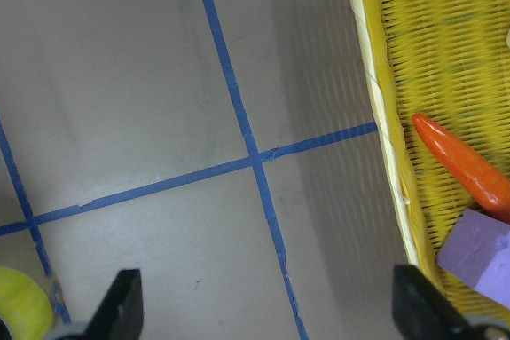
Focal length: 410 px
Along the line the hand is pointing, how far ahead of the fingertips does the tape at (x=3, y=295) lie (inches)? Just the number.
8.8
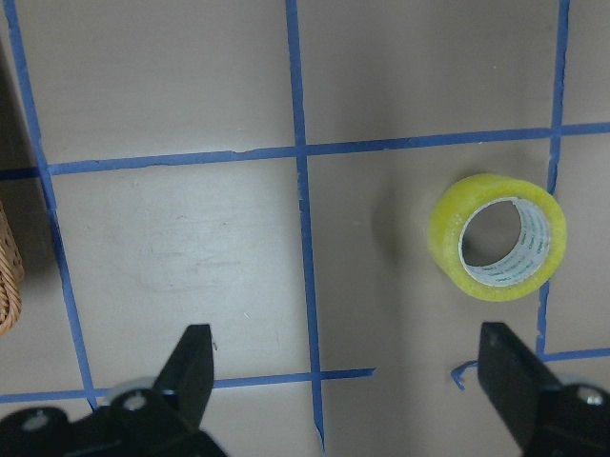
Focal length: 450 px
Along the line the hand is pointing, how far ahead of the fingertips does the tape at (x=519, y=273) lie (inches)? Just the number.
9.6
